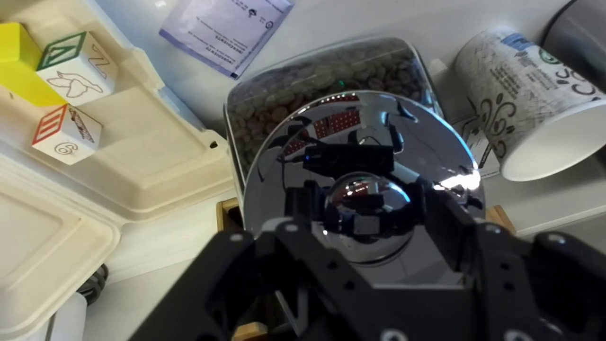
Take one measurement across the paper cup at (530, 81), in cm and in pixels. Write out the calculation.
True size ≈ 12.7 cm
Edge pixels: (506, 28), (568, 166)
Size in the image = √((568 − 506)² + (166 − 28)²) = 151 px
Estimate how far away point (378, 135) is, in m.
0.177
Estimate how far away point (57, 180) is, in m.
0.299
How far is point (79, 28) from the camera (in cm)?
22.6
